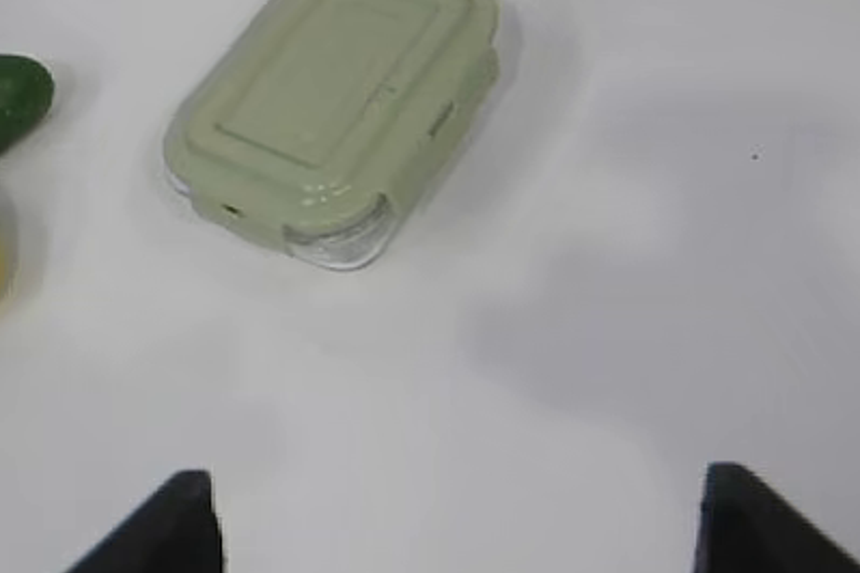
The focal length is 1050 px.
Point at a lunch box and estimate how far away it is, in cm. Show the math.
Position in the image: (333, 100)
Edges: (249, 24), (439, 180)
Size in the image = √((439 - 249)² + (180 - 24)²) = 246 px
Physical size ≈ 10.6 cm
Distance = focal length · physical size / size in the image = 1050 · 10.6 / 246 = 45.2 cm
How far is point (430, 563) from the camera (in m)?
0.381
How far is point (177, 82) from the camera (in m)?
0.518
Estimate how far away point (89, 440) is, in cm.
42.6
